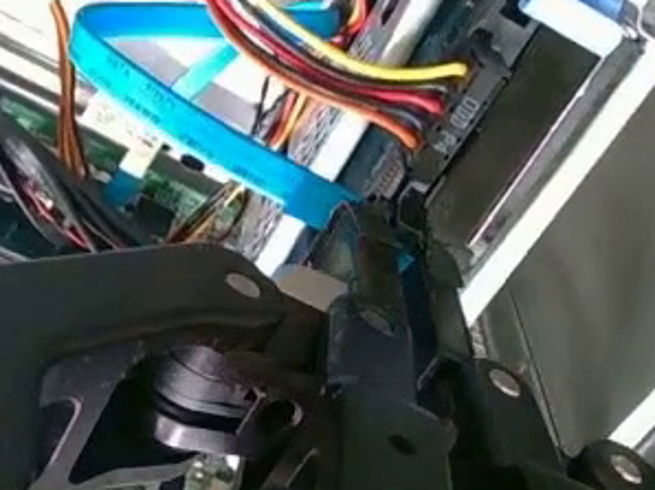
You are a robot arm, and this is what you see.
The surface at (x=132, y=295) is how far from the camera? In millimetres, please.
98 millimetres.
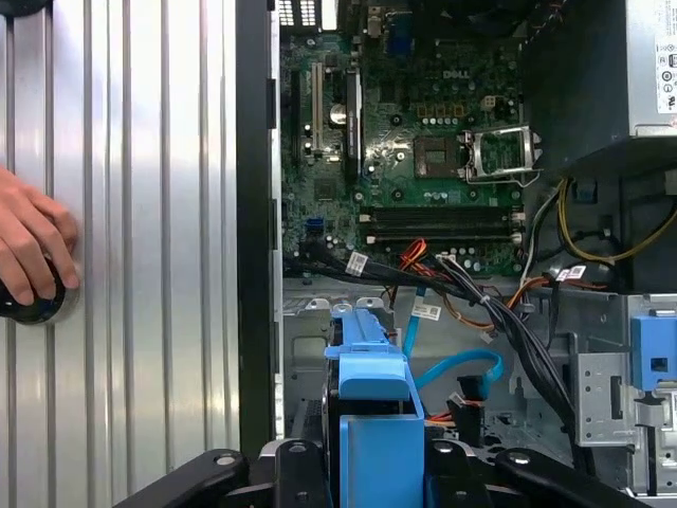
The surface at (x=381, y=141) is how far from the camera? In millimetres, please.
415 millimetres.
